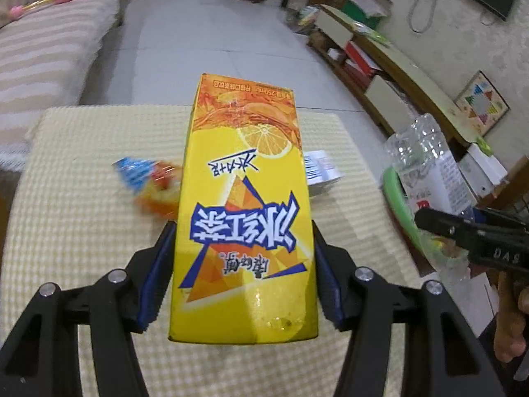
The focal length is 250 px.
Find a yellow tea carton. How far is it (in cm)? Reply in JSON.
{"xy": [244, 281], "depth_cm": 8.1}
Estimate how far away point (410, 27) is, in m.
1.332
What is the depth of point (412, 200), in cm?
16.7
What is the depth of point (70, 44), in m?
0.563
